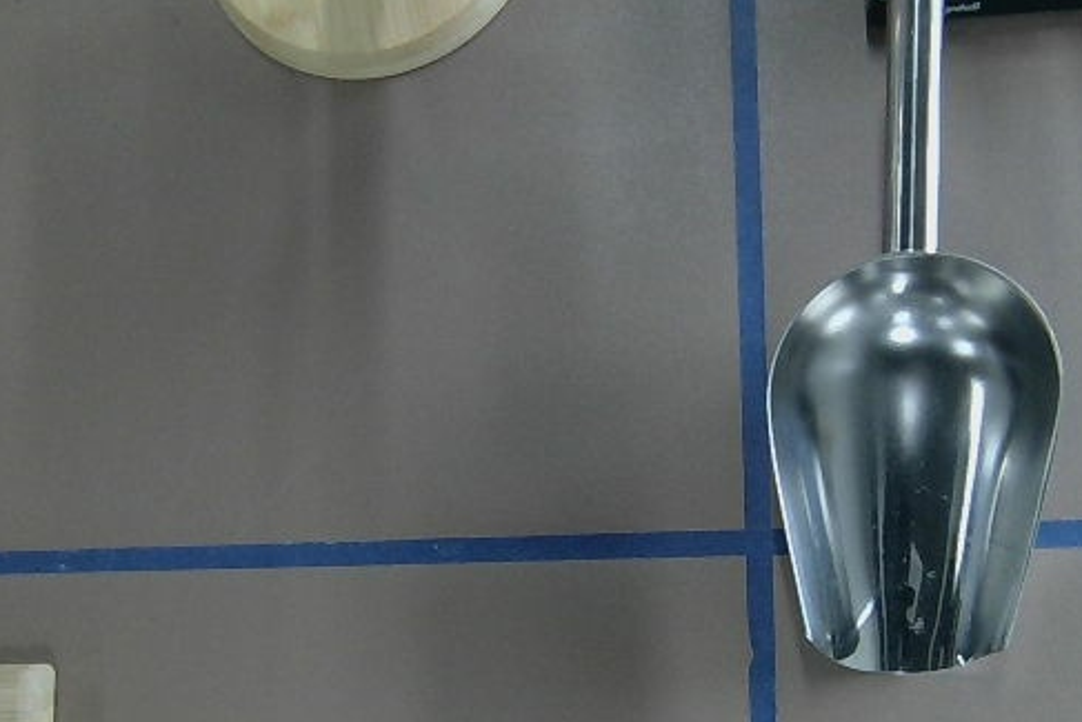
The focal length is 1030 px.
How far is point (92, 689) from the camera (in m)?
0.425
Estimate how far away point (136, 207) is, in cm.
44.4
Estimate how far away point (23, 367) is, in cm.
44.4
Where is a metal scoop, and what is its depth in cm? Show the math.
Location: (914, 487)
Edge pixels: (789, 325), (1049, 325)
Size in pixels = 1049 − 789 = 260 px
Actual size ≈ 8.5 cm
Distance from the camera = focal length × actual size / size in pixels = 1030 × 8.5 / 260 = 33.7 cm
